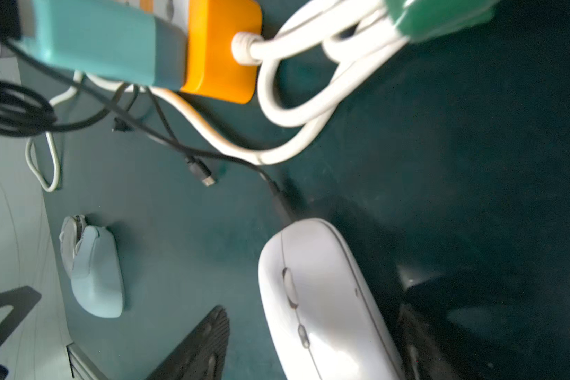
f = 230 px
Operator: Give the distance from the end effector fingertips to the flat white wireless mouse at pixel (x=322, y=300). Answer in cm.
Robot: 1.5 centimetres
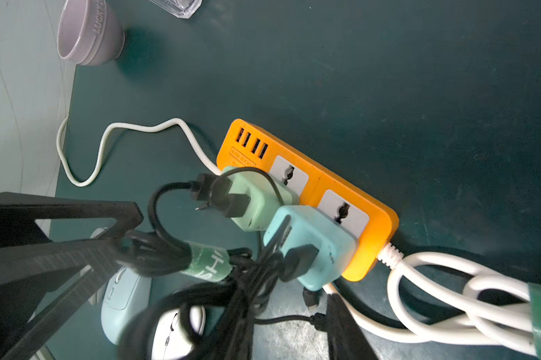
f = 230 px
Operator: Give the distance from the end effector fingertips to the light blue plug block at pixel (x=334, y=240).
A) 8.4 centimetres
B) 4.8 centimetres
Robot: B
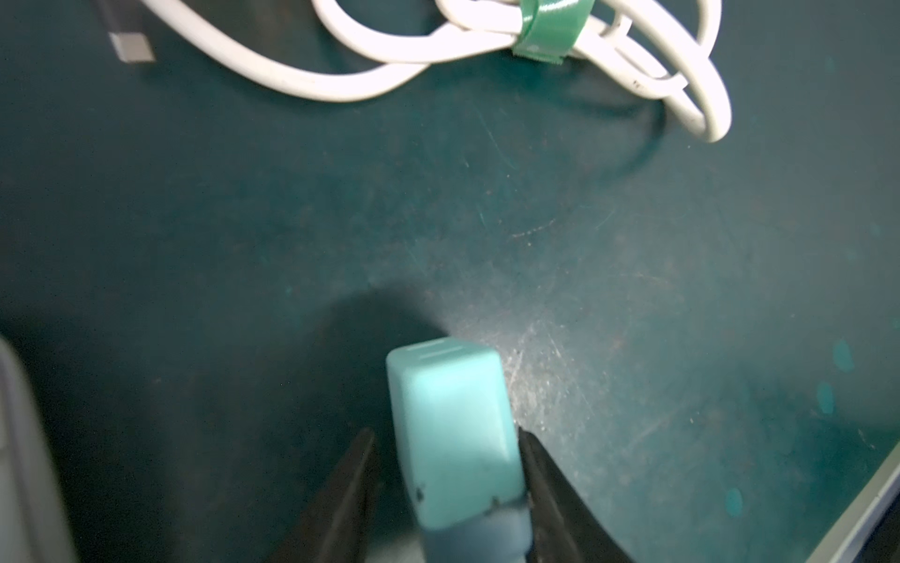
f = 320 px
Operator: Give the distance from the end effector fingertips to the turquoise adapter block at pixel (x=450, y=414).
A) 4.3 centimetres
B) 2.8 centimetres
Robot: B
